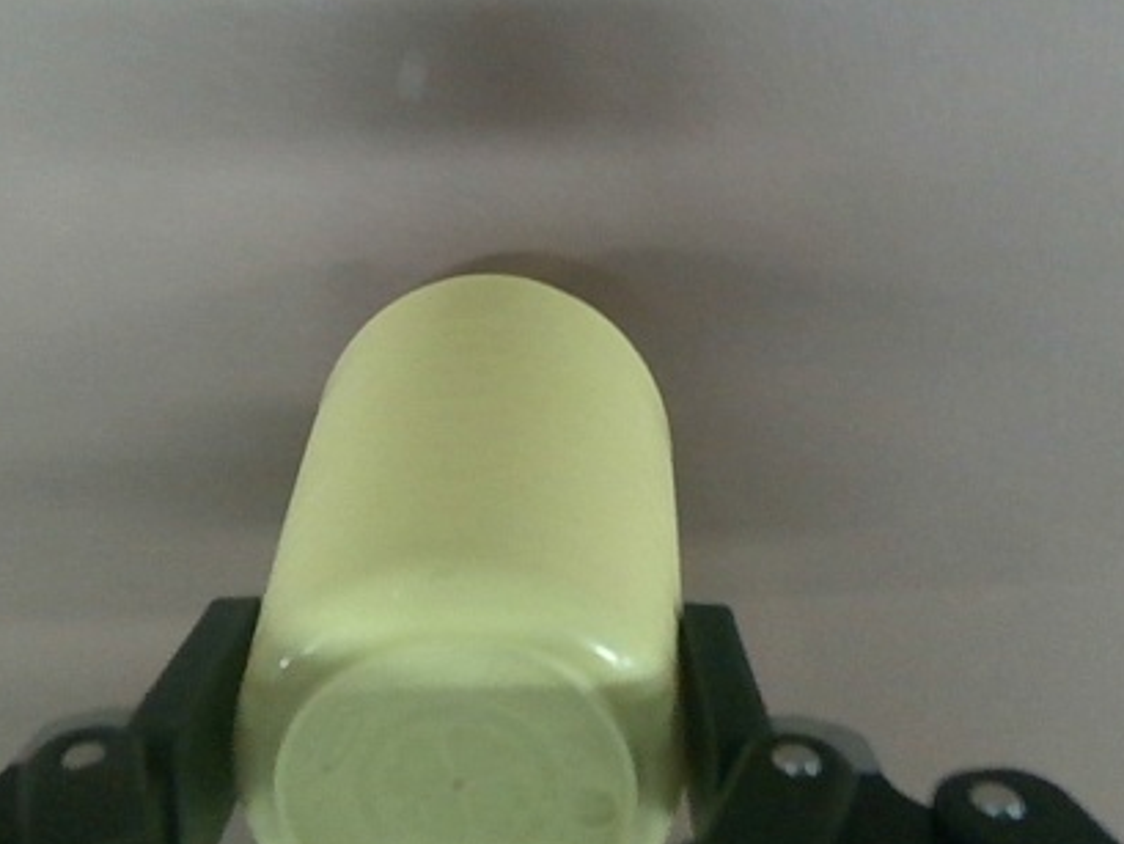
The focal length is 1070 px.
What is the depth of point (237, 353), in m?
0.227
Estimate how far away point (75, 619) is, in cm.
24.3
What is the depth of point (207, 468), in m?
0.233
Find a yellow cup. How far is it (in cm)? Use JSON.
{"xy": [460, 746], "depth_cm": 12.7}
